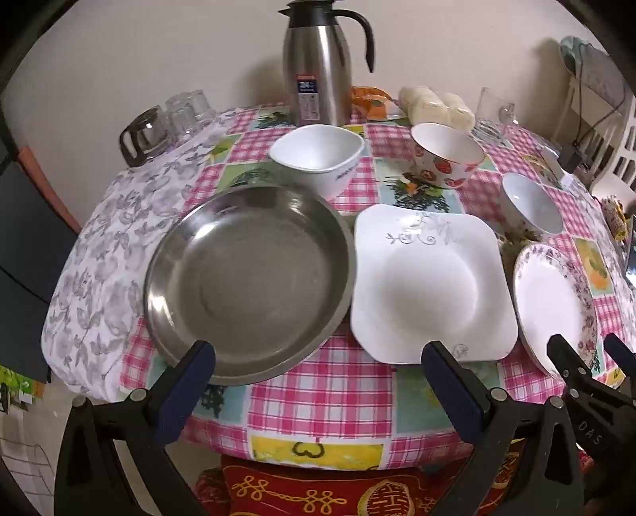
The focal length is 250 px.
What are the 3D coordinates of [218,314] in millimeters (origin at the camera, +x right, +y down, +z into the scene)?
(-103, 43, 239)

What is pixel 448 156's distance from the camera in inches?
12.61

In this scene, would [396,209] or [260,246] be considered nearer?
[396,209]

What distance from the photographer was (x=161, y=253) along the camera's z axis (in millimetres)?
250

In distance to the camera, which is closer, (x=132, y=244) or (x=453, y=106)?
(x=132, y=244)

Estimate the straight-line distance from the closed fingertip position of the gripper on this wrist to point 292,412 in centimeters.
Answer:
9.9

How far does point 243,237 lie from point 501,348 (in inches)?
11.89

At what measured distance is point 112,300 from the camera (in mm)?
259

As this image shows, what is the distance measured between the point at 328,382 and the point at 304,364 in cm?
2.7

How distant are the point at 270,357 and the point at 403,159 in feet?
1.120

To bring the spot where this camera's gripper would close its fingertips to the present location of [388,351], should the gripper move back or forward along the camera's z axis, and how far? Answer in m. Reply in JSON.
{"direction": "forward", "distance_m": 0.051}

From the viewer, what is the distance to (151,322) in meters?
0.203

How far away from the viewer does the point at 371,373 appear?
196 millimetres

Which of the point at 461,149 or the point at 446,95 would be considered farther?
the point at 446,95

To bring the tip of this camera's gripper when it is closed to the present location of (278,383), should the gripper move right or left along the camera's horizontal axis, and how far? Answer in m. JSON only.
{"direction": "left", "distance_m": 0.033}

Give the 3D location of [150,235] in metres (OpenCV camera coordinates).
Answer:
(-0.257, -0.059, 0.311)

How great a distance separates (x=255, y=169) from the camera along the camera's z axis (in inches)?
14.03

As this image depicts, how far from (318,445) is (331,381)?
0.192 ft

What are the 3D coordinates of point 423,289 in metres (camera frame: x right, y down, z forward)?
(0.107, 0.016, 0.228)

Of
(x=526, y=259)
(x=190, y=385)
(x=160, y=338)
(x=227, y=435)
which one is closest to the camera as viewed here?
(x=190, y=385)

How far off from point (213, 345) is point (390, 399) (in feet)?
0.567

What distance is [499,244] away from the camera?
0.253 meters

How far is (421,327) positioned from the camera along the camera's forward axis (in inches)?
8.23

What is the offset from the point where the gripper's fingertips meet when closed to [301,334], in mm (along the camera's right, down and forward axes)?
(-13, 21, 88)

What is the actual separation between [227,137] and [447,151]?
421mm

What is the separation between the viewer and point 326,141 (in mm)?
314

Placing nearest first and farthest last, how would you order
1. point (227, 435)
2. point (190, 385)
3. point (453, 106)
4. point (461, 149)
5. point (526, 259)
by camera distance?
point (190, 385) < point (227, 435) < point (526, 259) < point (461, 149) < point (453, 106)
